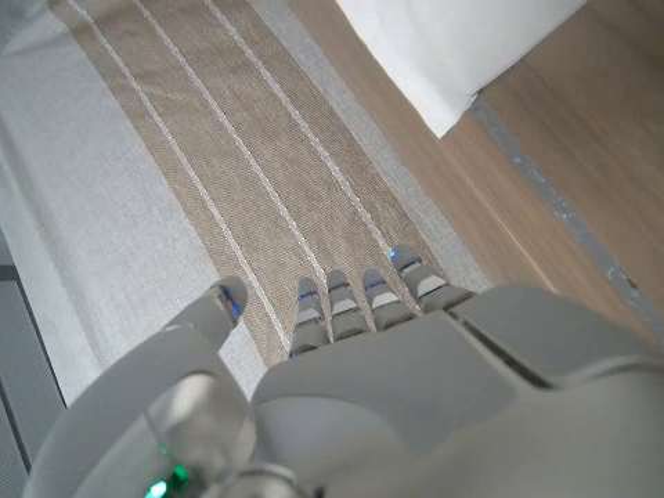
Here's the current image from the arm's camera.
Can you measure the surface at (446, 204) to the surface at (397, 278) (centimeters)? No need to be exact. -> roughly 12 centimeters
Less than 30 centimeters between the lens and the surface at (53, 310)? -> no
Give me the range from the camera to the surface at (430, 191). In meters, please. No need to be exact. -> roughly 0.47 meters
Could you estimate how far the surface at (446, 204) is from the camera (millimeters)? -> roughly 447 millimeters
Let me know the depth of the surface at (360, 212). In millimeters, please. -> roughly 512 millimeters
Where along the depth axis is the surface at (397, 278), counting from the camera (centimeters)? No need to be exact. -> roughly 49 centimeters
